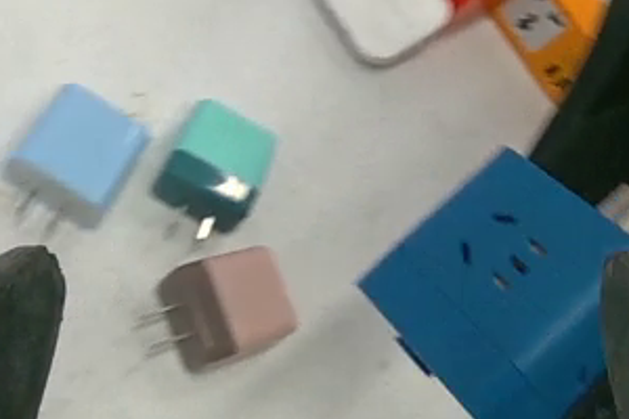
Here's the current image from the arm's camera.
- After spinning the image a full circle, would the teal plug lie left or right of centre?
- left
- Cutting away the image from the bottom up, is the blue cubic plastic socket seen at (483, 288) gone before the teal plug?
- yes
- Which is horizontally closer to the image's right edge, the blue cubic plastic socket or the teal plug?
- the blue cubic plastic socket
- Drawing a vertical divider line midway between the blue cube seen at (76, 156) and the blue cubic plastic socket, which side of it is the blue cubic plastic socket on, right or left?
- right
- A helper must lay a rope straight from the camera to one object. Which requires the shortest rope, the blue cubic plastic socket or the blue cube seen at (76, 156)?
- the blue cubic plastic socket
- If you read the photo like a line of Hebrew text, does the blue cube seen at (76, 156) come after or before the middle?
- after
